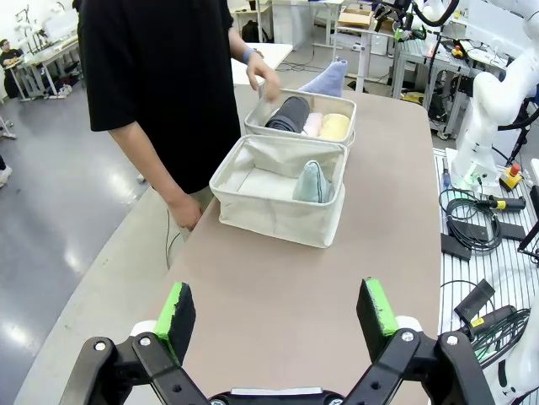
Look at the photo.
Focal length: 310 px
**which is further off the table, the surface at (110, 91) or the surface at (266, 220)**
surface at (110, 91)

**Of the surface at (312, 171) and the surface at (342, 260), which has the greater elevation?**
surface at (312, 171)

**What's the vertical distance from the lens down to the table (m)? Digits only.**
0.574

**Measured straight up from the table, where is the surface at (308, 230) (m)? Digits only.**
0.046

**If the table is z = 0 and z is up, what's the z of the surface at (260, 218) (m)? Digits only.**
0.051

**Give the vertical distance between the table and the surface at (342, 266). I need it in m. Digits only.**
0.000

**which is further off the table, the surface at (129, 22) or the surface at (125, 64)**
surface at (129, 22)

